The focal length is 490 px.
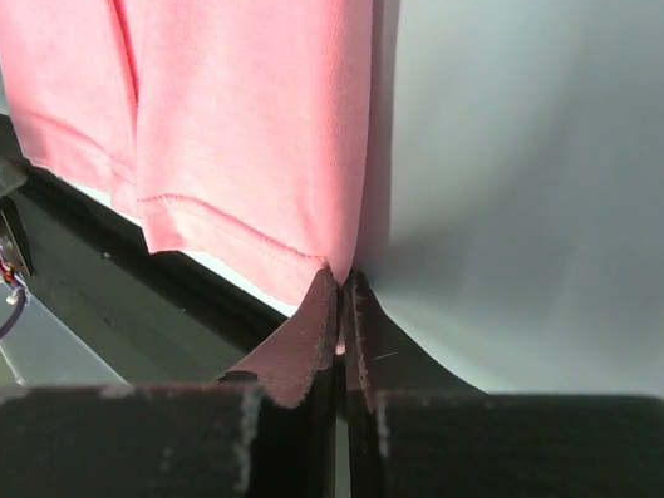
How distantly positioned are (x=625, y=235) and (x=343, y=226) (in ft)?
0.274

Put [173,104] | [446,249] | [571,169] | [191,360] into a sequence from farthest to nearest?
[191,360], [173,104], [446,249], [571,169]

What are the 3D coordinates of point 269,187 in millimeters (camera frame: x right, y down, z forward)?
(-23, -23, 181)

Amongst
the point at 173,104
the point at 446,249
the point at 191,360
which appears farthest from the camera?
the point at 191,360

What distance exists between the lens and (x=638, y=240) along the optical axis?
0.109 meters

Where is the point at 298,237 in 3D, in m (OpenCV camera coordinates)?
(-0.012, -0.004, 0.177)

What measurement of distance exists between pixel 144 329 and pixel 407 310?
0.609 ft

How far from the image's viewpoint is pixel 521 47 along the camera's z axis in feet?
0.365

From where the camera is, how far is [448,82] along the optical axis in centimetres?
12.5

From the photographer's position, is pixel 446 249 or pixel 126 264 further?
pixel 126 264

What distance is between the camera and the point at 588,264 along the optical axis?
119mm

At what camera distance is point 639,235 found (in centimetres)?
10.9

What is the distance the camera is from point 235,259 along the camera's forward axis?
7.99 inches

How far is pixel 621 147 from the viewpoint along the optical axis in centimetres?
10.5

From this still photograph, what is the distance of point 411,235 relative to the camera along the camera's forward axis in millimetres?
152

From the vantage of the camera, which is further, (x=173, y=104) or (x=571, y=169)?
(x=173, y=104)

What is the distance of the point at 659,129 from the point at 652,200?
0.050 feet

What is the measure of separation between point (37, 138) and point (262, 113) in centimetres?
17.8

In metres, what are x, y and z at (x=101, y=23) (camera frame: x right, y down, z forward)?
(-0.097, -0.095, 0.208)

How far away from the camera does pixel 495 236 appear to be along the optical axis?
0.436ft

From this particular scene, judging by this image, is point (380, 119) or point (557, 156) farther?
point (380, 119)

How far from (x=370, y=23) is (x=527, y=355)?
105 millimetres

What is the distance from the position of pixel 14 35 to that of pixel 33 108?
36 mm
